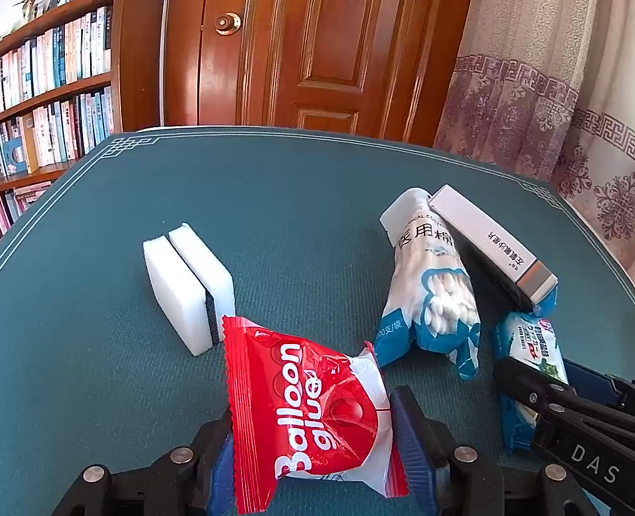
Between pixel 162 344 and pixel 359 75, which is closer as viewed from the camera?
pixel 162 344

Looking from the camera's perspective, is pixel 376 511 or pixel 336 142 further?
pixel 336 142

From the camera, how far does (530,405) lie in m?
0.11

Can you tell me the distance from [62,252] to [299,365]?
0.763 feet

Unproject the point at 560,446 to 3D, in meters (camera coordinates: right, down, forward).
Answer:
(0.085, 0.061, 0.071)

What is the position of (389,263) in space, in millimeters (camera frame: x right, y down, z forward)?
(52, 3, 227)

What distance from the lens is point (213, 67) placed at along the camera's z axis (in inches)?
30.51

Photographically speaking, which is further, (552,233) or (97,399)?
(552,233)

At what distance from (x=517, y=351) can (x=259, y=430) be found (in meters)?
0.15

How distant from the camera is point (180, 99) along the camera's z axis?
32.78 inches

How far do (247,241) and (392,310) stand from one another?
0.12 m

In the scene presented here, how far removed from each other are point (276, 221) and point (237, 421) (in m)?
0.18

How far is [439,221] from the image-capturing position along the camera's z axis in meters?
0.20

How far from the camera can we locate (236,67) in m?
0.78

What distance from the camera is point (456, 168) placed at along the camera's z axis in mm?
413

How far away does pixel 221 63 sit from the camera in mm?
768

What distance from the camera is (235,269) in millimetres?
204

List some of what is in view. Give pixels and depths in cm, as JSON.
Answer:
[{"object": "white sponge block", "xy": [185, 284], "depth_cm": 13.2}, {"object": "teal table", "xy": [67, 361], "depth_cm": 13.4}, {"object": "biscuit pack", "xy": [530, 340], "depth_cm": 15.1}]
